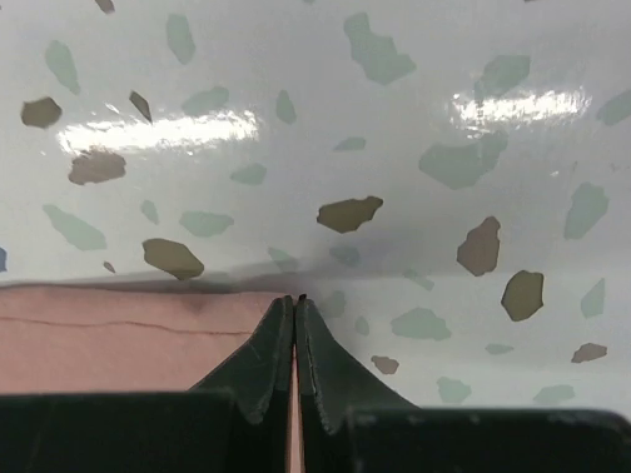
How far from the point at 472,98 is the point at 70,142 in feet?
0.37

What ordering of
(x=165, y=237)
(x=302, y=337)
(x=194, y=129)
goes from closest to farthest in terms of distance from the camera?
(x=302, y=337) < (x=194, y=129) < (x=165, y=237)

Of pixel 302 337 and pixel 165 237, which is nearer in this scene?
pixel 302 337

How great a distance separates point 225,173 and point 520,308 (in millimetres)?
100

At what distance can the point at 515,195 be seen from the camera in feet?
0.44

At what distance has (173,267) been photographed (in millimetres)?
165

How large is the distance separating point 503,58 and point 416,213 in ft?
0.15

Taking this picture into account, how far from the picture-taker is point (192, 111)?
0.13 metres

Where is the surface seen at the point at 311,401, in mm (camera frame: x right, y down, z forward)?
(-1, 25, 74)

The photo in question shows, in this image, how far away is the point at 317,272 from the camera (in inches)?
6.23

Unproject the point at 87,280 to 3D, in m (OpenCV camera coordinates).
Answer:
(-0.083, 0.016, 0.175)

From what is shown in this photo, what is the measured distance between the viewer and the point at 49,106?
13.7 centimetres

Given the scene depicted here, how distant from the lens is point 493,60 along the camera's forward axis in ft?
0.38

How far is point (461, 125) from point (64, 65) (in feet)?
0.34

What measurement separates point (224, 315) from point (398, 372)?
6.7cm

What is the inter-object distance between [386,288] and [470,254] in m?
0.03

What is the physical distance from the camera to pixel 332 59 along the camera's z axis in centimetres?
12.0

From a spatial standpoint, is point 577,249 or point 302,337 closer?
point 302,337

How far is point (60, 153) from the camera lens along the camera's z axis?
0.14 meters

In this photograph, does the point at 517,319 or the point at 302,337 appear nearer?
the point at 302,337

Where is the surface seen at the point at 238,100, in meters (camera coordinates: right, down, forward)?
(-0.020, -0.035, 0.129)

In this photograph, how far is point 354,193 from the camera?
0.14 m

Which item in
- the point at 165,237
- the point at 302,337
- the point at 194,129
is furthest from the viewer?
the point at 165,237
